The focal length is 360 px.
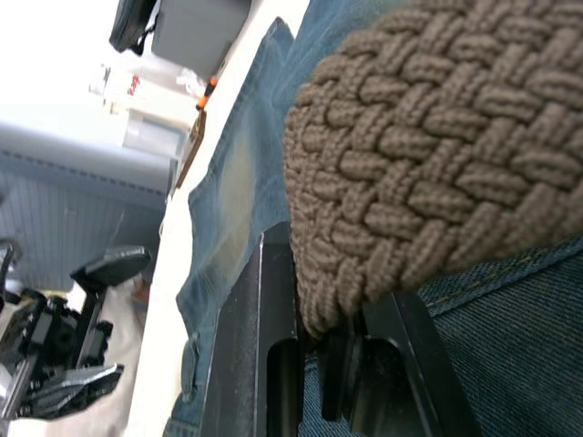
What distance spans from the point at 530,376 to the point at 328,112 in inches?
3.28

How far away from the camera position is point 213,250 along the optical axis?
37.0 centimetres

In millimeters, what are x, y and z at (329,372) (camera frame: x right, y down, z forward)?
(7, 28, 64)

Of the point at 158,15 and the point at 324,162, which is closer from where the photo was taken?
the point at 324,162

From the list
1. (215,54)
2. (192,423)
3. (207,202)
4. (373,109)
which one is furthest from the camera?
(215,54)

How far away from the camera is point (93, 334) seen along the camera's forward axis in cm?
28.4

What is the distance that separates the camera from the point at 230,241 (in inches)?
13.05

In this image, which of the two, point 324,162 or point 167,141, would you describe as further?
point 167,141

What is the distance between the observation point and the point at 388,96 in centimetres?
5.7

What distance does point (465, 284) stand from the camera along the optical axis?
10.6 centimetres

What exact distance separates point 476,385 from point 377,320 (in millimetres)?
58

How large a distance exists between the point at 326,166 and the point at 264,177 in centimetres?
23.8

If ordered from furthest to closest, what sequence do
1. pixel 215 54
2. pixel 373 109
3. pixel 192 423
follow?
pixel 215 54 > pixel 192 423 > pixel 373 109

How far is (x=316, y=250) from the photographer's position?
0.06 metres

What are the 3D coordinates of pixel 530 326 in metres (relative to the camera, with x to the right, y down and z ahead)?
(0.062, 0.029, 0.091)

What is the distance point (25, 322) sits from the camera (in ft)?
0.80

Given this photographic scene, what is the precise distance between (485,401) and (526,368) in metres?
0.01

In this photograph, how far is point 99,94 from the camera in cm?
77.1

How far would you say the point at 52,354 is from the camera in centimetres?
24.9

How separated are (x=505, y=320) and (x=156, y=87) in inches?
31.38

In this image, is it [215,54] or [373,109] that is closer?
[373,109]

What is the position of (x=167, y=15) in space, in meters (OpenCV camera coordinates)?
(-0.222, -0.358, 0.630)

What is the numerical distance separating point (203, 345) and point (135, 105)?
650mm
